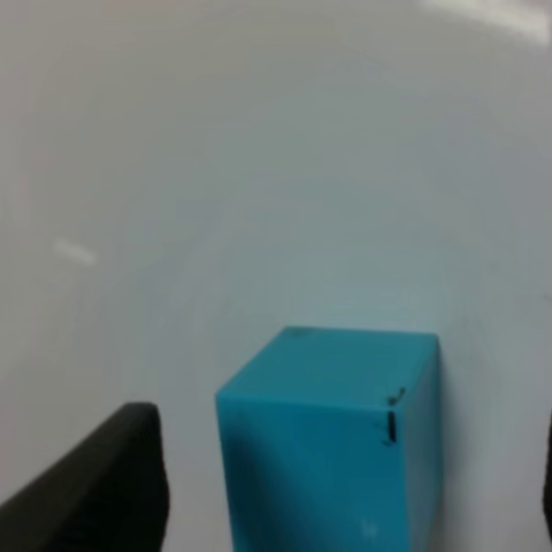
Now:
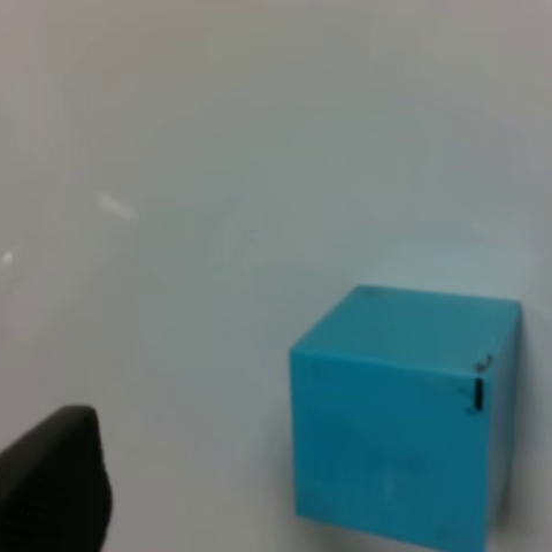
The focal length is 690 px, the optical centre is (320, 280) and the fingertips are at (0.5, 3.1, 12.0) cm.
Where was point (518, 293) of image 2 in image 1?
[434, 326]
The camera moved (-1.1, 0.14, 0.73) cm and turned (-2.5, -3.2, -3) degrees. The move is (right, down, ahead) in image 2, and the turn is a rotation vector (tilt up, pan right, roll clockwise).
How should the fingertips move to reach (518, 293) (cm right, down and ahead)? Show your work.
In image 1: (434, 326)
Lens distortion: small
With the camera's turn undone = (434, 326) rotated by (2.5, 3.2, 3) degrees = (472, 303)
Shift in x = 472 - 518 = -46 px
Pixels from centre = 472 - 320 = 152 px
Depth = (focal length · move right - pixels from centre · move ahead) / shift = (690 · (-1.1) - 152 · 0.73) / (-46) = (-759 - 110.96) / (-46) = -869.96 / (-46) = 18.9 cm
Right of the camera = (x - centre x) · depth / focal length = (518 - 320) · 18.9 / 690 = 5.4 cm
Down from the camera = (y - centre y) · depth / focal length = (293 - 280) · 18.9 / 690 = 0.4 cm
From the fingertips = (right, down, depth) - fingertips = (5.4, 0.4, 18.9) - (0.5, 3.1, 12.0) = (4.9, -2.7, 6.9) cm
Would closing now pinch that exact spot? no
